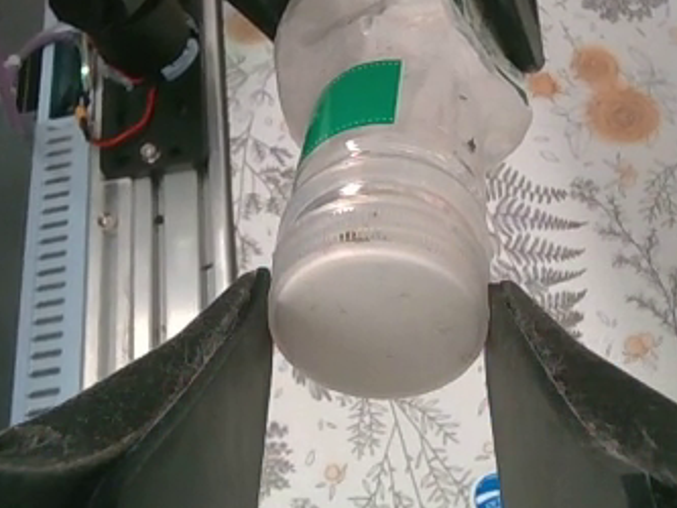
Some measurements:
Comparing the white cap at (373, 297) and the surface at (354, 476), the more distant object is the surface at (354, 476).
Seen from the camera, the surface at (519, 480) lies at a depth of 11.4 cm.
The actual distance between the white cap at (373, 297) and the surface at (362, 257) is close to 0.8 cm.
Of the surface at (200, 326) and the surface at (210, 139), the camera is closer to the surface at (200, 326).
Along the camera's viewing axis, the surface at (362, 257) is 12.8 cm out.
The range from the camera to the surface at (308, 393) is 45.0 cm.
The distance from the camera to the surface at (316, 352) comes out to 14.1 cm.
